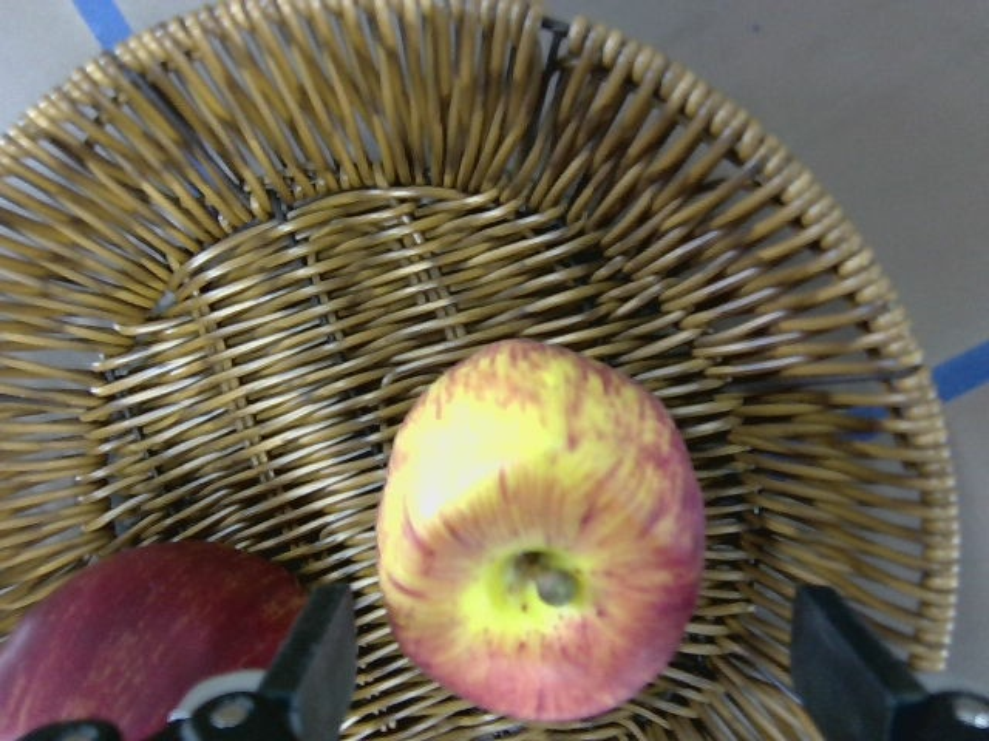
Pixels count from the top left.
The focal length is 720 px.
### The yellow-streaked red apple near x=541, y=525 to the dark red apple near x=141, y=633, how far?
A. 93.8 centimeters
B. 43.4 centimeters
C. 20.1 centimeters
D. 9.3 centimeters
D. 9.3 centimeters

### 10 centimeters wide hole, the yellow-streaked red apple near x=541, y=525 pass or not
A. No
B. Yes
B. Yes

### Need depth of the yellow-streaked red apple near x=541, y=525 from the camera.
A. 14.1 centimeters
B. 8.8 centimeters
A. 14.1 centimeters

